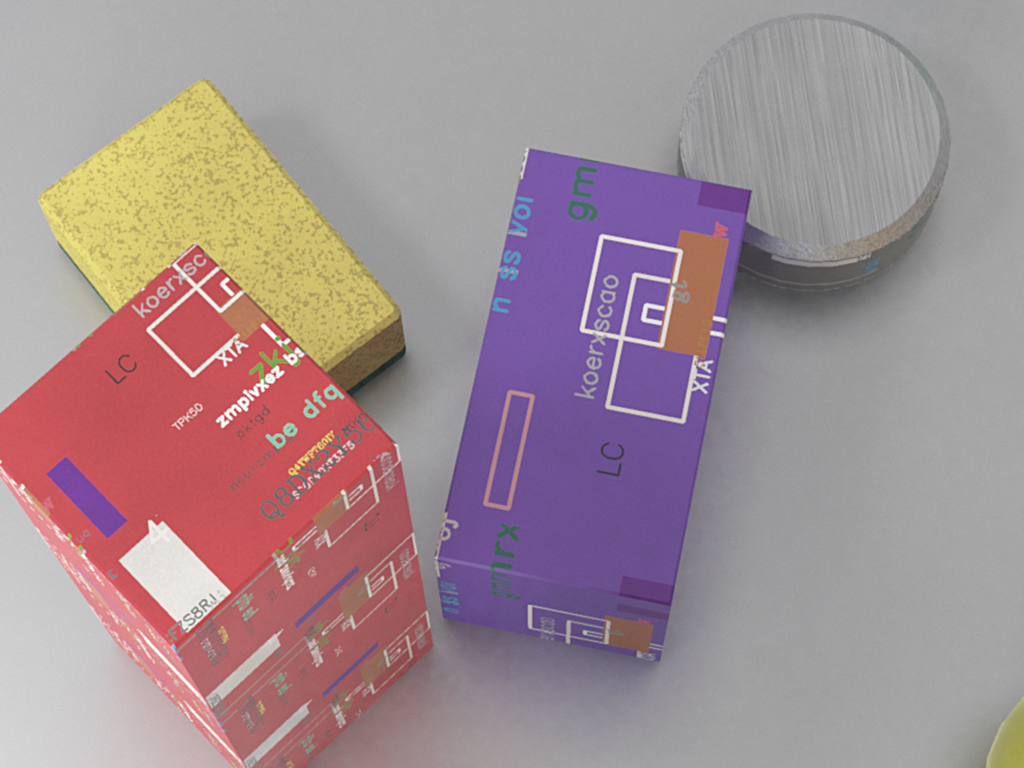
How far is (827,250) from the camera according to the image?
82.4 cm

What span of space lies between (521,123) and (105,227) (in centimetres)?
14.4

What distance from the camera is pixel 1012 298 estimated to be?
85.4 cm

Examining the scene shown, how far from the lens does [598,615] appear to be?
77.7 cm

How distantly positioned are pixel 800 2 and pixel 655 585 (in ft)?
0.78

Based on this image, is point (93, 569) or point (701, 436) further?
point (701, 436)

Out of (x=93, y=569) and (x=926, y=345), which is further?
(x=926, y=345)

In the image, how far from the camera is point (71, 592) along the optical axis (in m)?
0.83

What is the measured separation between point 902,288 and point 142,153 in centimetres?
24.6

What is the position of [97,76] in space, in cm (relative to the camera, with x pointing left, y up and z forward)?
(13.7, 10.2, 88.2)

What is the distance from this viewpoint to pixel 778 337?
851mm

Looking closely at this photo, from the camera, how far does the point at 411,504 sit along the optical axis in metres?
0.83

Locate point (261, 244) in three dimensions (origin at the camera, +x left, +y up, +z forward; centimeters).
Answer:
(7.7, 4.3, 82.1)

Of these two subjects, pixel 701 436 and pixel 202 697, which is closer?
pixel 202 697

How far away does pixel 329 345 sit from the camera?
2.659 ft

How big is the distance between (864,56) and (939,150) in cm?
3.9

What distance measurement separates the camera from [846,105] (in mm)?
838

